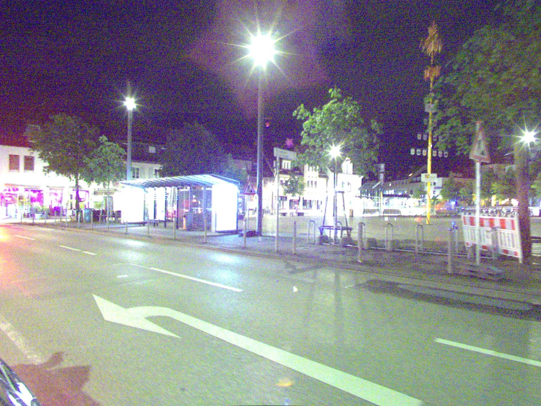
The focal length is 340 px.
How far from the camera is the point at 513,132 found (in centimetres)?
944

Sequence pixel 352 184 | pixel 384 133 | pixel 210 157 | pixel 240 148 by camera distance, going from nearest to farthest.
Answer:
pixel 384 133, pixel 210 157, pixel 240 148, pixel 352 184

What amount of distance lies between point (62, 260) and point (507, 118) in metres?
11.6

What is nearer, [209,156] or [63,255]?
[63,255]

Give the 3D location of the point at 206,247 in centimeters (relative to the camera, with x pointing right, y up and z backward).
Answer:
(-212, -142, -1112)

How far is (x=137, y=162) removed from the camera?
4004 centimetres

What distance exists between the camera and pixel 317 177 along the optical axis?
2313 inches

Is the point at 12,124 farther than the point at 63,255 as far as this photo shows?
Yes

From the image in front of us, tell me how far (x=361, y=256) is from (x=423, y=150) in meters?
16.9

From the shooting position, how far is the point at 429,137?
23.3 m

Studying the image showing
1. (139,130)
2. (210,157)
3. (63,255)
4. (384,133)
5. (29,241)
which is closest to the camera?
(63,255)

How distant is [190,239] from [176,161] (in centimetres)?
1926

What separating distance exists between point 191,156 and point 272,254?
24.3 meters

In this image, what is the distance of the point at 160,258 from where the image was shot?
9060 mm

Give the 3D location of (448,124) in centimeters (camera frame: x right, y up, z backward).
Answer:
(483, 207, -915)

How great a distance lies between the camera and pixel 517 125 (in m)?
8.62

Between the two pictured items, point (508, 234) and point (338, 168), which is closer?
point (508, 234)

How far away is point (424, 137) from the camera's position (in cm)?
2309

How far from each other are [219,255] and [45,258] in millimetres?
4553

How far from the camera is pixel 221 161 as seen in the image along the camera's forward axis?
117 ft

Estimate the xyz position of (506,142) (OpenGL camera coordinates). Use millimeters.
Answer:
(6437, 1590, -9220)

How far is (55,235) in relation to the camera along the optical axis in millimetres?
16134

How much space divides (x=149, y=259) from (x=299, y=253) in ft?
13.5
